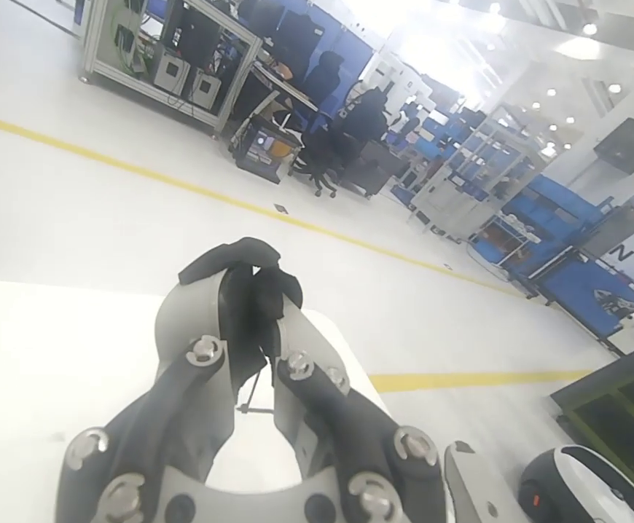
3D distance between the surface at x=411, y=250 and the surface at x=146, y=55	11.4 ft.
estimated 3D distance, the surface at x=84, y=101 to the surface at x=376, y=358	8.8 ft.
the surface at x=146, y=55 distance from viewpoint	8.5 ft.
